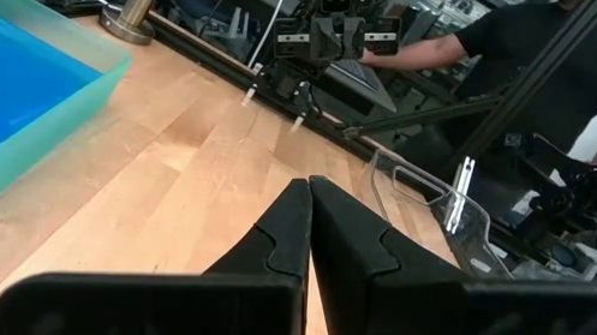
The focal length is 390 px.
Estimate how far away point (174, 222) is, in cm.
35.1
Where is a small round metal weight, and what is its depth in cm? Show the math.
Pixel: (129, 12)
Edge pixels: (101, 10), (146, 15)
Span in pixels = √((146 − 101)² + (15 − 10)²) = 45 px
True span ≈ 7.8 cm
Depth = focal length × true span ÷ span in pixels = 390 × 7.8 ÷ 45 = 67.6 cm
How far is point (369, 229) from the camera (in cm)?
7.1
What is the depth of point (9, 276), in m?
0.23
